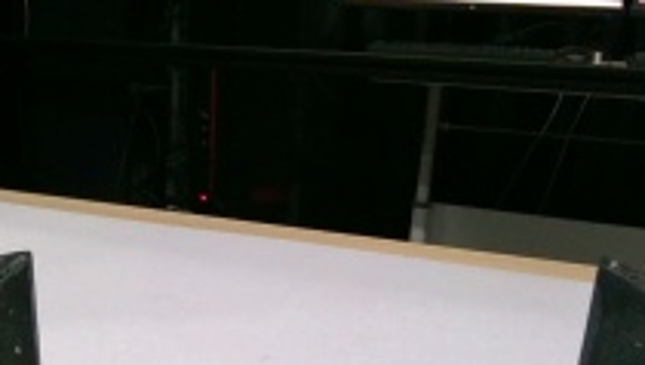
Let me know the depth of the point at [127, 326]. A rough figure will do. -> 12 inches
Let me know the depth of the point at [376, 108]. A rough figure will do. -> 77 inches
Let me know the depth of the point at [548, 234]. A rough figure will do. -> 70 inches
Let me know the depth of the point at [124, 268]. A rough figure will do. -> 15 inches
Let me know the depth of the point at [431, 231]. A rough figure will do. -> 73 inches
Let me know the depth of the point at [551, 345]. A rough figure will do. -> 12 inches
